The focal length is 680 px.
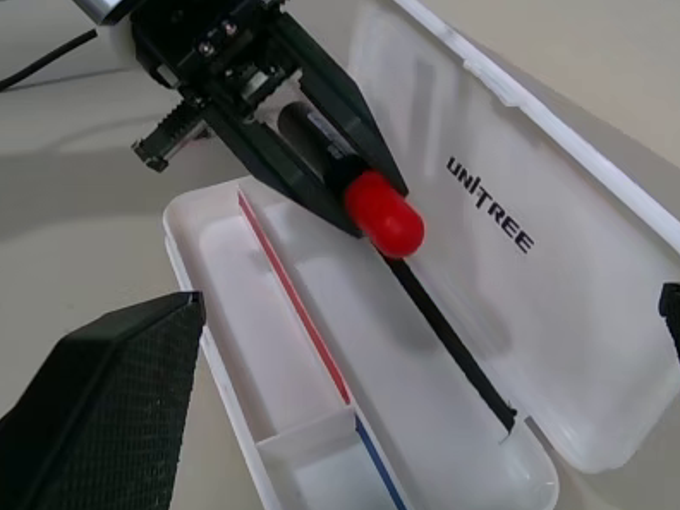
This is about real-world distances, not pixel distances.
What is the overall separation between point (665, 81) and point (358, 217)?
285 millimetres

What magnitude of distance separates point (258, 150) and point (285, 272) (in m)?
0.072

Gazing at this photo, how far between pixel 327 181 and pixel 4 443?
0.595 feet

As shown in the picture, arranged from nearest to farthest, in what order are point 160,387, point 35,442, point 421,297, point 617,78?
point 35,442 < point 160,387 < point 421,297 < point 617,78

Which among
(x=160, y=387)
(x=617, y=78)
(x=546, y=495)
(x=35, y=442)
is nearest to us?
(x=35, y=442)

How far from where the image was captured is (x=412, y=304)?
0.277 m

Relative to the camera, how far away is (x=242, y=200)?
12.44 inches

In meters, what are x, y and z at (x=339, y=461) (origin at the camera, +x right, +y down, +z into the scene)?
(0.000, 0.069, 0.227)

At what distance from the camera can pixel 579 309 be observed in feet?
0.669

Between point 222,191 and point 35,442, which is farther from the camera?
point 222,191

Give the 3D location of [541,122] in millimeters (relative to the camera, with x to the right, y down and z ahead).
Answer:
(61, -40, 201)

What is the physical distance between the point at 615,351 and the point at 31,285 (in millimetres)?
240

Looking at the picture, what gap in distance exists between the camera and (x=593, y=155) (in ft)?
0.612

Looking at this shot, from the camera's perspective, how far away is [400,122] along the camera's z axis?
27.8 cm

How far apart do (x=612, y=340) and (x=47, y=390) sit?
0.543 feet

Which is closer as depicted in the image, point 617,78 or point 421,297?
point 421,297

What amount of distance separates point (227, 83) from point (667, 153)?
244 mm

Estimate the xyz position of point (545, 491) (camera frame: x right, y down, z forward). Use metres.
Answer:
(0.066, 0.076, 0.212)

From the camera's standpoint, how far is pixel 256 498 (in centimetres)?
22.2

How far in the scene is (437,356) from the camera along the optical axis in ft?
0.846

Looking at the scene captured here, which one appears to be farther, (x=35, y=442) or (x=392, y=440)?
(x=392, y=440)

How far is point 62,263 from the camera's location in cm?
31.0

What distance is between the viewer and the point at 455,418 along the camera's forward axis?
9.35 inches
